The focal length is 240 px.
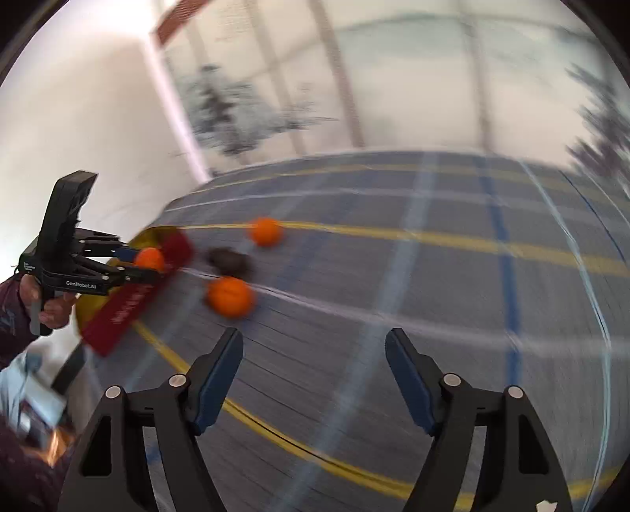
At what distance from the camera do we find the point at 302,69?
0.82 metres

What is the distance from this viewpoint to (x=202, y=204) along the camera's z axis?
1.889 ft

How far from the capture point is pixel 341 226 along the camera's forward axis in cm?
29.3

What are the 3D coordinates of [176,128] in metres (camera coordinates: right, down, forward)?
(-1.120, -1.138, 1.527)

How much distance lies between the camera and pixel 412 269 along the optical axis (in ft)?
0.68

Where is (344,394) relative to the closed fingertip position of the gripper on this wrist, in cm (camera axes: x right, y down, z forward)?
(1.9, 4.6, 1.1)

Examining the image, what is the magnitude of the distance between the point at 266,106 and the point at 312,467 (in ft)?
4.86

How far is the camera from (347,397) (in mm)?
138

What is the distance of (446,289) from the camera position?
0.18 metres

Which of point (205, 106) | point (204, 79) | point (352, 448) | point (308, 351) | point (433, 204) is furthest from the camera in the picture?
point (205, 106)

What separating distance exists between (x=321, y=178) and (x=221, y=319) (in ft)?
1.10

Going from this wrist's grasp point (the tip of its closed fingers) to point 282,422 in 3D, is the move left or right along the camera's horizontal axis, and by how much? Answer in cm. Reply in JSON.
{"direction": "left", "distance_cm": 2.1}

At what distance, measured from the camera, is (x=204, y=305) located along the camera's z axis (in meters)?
0.25

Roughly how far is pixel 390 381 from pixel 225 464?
12.6cm

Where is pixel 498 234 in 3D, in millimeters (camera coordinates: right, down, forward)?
(200, -35, 203)

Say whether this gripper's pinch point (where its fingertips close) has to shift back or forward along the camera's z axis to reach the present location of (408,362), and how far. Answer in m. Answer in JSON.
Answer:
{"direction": "back", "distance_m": 0.049}

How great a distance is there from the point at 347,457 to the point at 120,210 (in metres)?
1.96

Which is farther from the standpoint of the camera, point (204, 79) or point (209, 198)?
point (204, 79)

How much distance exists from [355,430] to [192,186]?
212.4 centimetres

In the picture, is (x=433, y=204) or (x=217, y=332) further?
(x=433, y=204)

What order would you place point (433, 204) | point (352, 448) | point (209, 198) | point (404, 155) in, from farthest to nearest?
point (209, 198), point (404, 155), point (433, 204), point (352, 448)

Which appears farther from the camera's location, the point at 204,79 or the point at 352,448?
the point at 204,79

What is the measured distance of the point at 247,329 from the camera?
0.21 metres

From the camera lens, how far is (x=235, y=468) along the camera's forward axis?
0.366ft

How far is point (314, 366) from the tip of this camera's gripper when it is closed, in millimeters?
48

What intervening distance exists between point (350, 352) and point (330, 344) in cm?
1.7

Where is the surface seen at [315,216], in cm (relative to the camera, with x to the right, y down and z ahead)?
(0.3, -7.1, 33.2)
